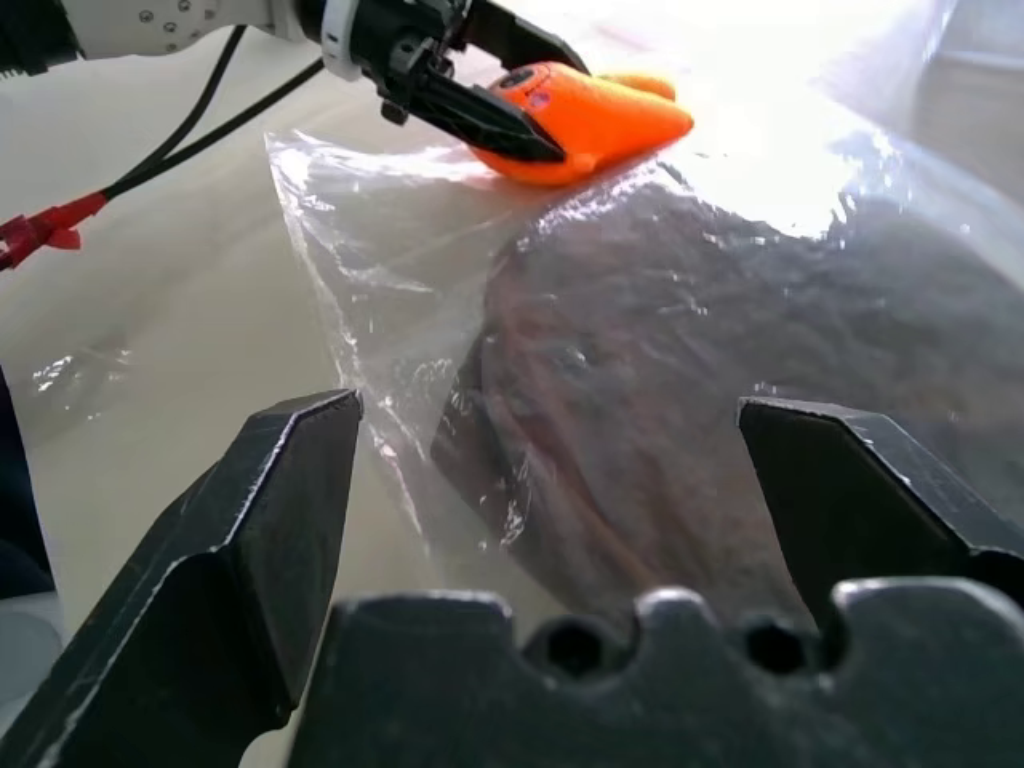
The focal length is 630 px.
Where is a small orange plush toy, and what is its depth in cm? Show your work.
Position in the image: (610, 119)
Edge pixels: (576, 181), (590, 75)
Size in the image = sqrt((590 - 576)^2 + (181 - 75)^2) = 107 px
Physical size ≈ 4.9 cm
Distance from the camera = focal length * physical size / size in the image = 630 * 4.9 / 107 = 28.9 cm
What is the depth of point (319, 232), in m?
0.292
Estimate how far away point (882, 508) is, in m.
0.067
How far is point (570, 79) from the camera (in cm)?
27.3
